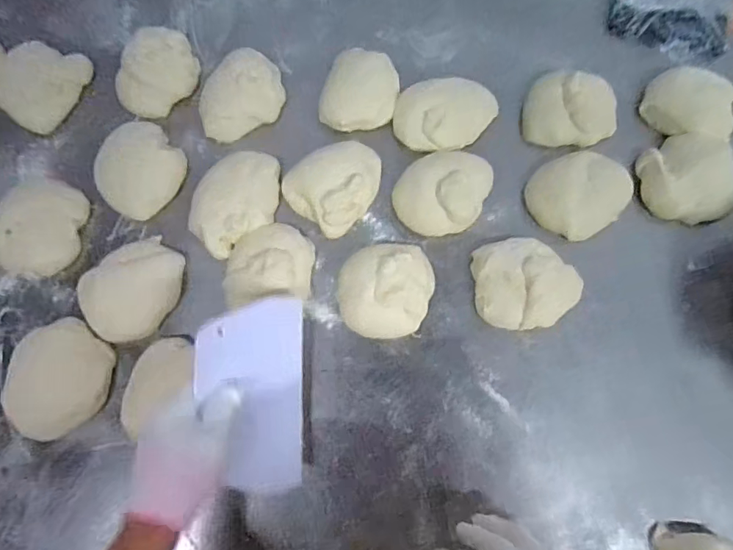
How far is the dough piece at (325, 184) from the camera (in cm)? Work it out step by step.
Opposite edges: (371, 148), (303, 217)
Actual size ≈ 12.1 cm
Size in the image = sqrt((371 - 303)^2 + (217 - 148)^2) = 97 px
Focal length ≈ 490 px
Distance from the camera = focal length * actual size / size in the image = 490 * 12.1 / 97 = 61.1 cm
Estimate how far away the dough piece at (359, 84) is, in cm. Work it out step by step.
Opposite edges: (358, 47), (358, 130)
Actual size ≈ 10.9 cm
Size in the image = 130 - 47 = 83 px
Distance from the camera = focal length * actual size / size in the image = 490 * 10.9 / 83 = 64.3 cm
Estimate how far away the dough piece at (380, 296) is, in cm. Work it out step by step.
Opposite edges: (337, 288), (435, 288)
Actual size ≈ 11.6 cm
Size in the image = 435 - 337 = 98 px
Distance from the camera = focal length * actual size / size in the image = 490 * 11.6 / 98 = 58.0 cm
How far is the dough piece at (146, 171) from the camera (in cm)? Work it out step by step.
Opposite edges: (103, 200), (169, 140)
Actual size ≈ 11.0 cm
Size in the image = sqrt((169 - 103)^2 + (200 - 140)^2) = 89 px
Distance from the camera = focal length * actual size / size in the image = 490 * 11.0 / 89 = 60.6 cm
